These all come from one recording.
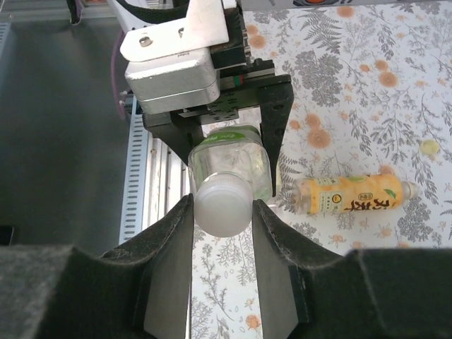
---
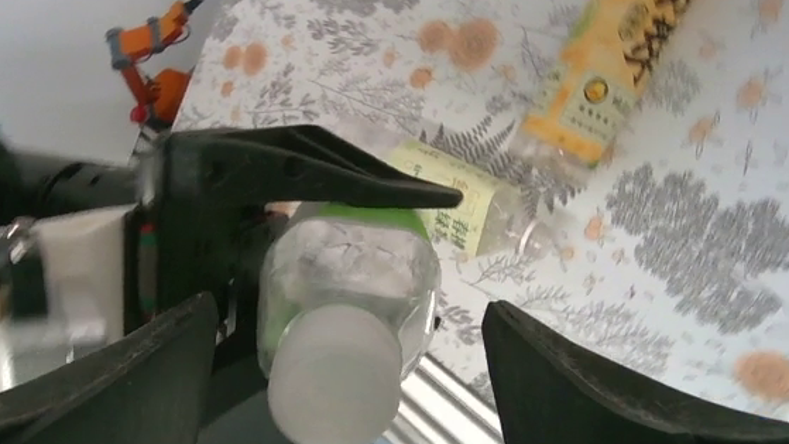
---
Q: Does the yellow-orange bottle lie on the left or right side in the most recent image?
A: right
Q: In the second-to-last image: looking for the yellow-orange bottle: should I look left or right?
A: right
